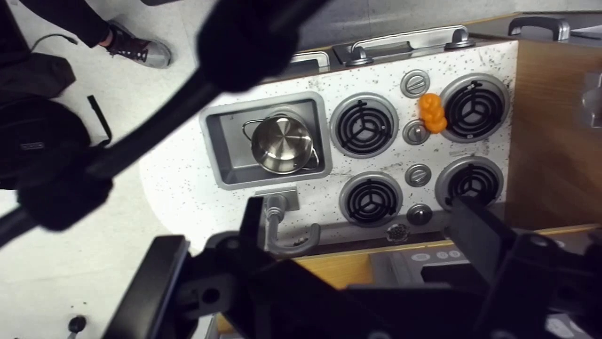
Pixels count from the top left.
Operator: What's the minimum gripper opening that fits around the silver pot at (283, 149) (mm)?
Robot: 131 mm
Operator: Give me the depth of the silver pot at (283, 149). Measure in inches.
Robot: 28.5 in
